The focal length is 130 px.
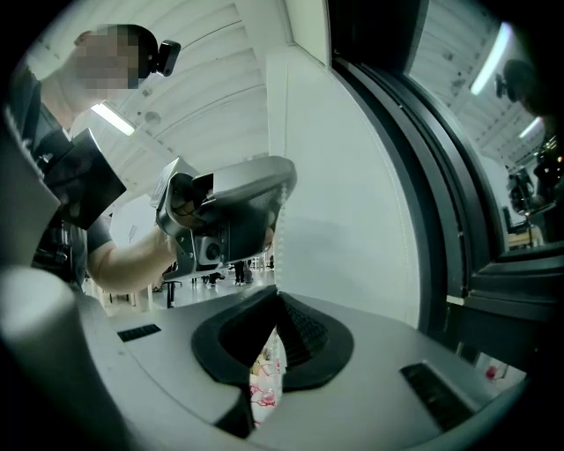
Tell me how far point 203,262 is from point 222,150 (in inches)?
82.23

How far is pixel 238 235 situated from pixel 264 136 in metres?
1.871

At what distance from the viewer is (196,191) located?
131 mm

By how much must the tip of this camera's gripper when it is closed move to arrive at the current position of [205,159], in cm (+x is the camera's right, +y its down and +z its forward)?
(-112.5, -107.2, 169.3)

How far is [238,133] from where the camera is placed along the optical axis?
5.084 ft

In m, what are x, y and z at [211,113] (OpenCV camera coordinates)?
(-0.796, -1.324, 1.193)

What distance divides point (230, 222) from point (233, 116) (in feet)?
5.957

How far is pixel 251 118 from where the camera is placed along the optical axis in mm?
1354

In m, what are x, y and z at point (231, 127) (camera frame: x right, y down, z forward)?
(-0.612, -1.272, 1.444)

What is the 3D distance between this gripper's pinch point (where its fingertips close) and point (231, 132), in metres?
2.022

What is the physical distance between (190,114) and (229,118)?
18.91 inches

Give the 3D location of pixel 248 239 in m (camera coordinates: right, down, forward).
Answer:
(-0.032, 0.015, 0.140)

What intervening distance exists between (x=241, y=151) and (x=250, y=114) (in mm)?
522

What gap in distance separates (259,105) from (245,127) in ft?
1.176

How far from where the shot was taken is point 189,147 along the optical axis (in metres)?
1.642

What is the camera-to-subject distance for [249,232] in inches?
5.52

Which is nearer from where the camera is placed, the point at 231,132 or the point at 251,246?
the point at 251,246

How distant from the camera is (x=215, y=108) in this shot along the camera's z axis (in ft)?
3.768

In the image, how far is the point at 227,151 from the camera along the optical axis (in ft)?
5.642

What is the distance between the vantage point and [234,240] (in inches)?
5.50

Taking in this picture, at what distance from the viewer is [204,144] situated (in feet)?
5.410
